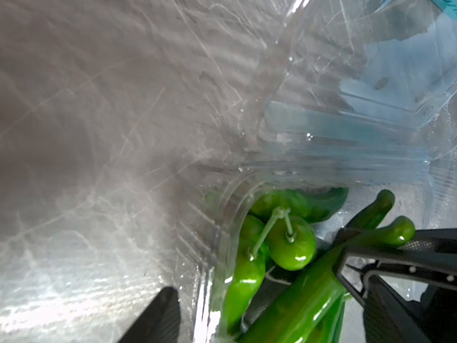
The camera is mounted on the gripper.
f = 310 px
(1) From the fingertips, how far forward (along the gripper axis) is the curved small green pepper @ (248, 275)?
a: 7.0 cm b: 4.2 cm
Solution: b
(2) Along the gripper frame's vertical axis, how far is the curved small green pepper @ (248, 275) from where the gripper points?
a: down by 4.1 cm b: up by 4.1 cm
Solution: a
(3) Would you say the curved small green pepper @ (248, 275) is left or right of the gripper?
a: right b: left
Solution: b
